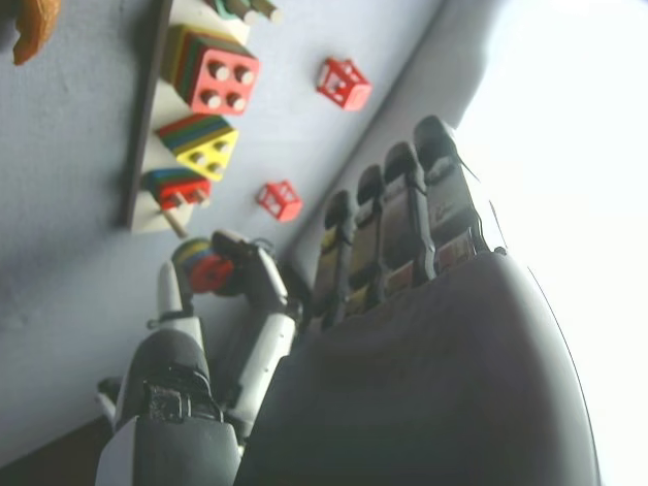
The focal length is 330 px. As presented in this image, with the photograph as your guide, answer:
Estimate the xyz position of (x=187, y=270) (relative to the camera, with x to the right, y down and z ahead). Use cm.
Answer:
(-13.0, 2.7, 32.7)

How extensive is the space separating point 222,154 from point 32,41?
122mm

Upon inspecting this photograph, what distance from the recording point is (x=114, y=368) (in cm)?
55.3

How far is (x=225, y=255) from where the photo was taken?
0.336 m

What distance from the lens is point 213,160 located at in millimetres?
268

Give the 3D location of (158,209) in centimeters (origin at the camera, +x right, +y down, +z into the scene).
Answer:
(-15.6, -3.1, 32.9)

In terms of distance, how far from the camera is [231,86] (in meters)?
0.216

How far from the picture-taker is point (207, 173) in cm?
27.9

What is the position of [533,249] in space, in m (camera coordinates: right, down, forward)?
(0.283, 0.008, 0.435)

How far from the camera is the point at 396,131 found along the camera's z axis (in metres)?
0.527

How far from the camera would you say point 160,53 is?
0.223m

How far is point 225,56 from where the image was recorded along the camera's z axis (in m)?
0.203

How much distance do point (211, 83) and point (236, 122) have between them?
0.137 metres

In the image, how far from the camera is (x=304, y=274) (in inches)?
28.01
